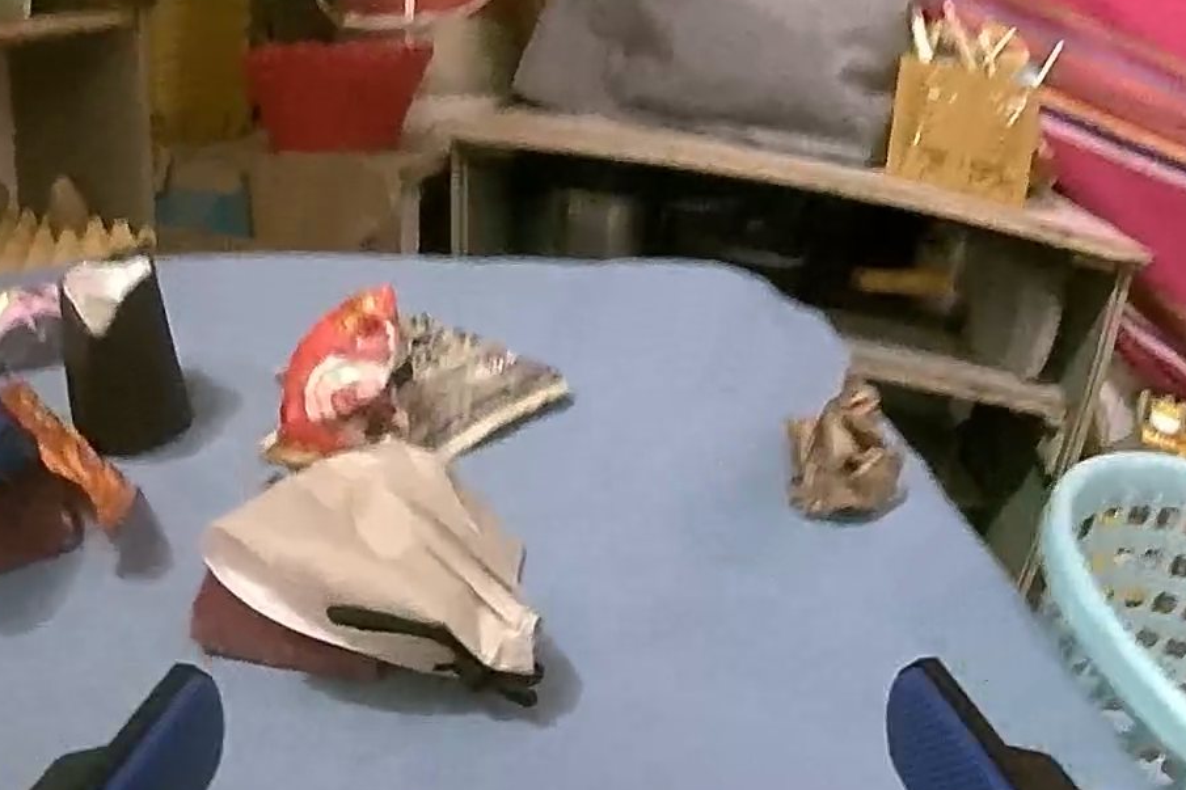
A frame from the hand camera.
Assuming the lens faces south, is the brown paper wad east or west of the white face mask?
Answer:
West.
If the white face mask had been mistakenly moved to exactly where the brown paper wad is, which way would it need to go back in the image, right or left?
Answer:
Left.
